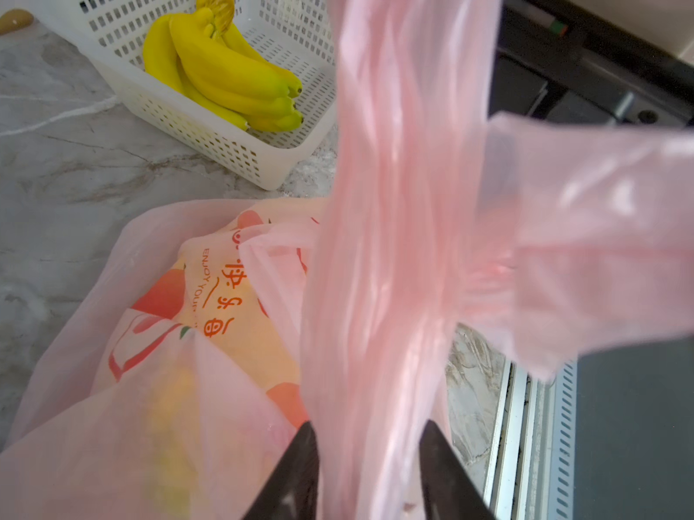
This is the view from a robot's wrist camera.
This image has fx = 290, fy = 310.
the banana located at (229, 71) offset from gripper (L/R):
Left: 14.8 cm.
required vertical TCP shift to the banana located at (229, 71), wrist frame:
Up: 12.5 cm.
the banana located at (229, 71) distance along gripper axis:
30.0 cm.
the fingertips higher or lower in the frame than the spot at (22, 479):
Higher.
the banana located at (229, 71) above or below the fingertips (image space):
Above.
